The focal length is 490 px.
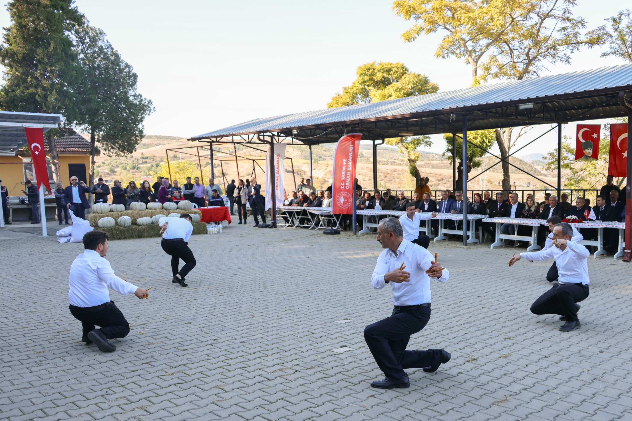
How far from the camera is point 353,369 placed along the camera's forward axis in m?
4.77

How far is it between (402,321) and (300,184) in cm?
1812

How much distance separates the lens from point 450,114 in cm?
1486

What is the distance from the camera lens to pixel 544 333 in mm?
5723

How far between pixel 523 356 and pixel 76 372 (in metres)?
4.50

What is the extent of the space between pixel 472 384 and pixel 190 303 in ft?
15.8

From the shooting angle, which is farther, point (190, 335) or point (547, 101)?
point (547, 101)

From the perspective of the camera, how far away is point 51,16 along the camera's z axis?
103ft

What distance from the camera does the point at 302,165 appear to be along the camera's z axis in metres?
75.5

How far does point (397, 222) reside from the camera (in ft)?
13.7

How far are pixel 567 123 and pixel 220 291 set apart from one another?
1214 cm

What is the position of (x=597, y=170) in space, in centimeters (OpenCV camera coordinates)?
(1478, -207, 2519)

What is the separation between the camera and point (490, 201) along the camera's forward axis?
14273mm

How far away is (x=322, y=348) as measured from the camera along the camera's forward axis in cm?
542

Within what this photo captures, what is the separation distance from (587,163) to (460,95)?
48.5 ft

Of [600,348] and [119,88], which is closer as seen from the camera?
[600,348]

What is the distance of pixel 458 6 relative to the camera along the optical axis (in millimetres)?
24135

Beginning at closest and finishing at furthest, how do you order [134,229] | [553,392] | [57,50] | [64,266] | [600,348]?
[553,392]
[600,348]
[64,266]
[134,229]
[57,50]

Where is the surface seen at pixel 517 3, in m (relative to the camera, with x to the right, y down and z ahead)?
(9.33, -9.59, 22.42)

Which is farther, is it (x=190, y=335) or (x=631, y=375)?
(x=190, y=335)

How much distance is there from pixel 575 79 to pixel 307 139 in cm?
1146

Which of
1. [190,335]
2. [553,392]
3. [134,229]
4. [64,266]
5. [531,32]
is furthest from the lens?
[531,32]

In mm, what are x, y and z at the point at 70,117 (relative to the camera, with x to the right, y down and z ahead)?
(-15762, -5964, 31991)
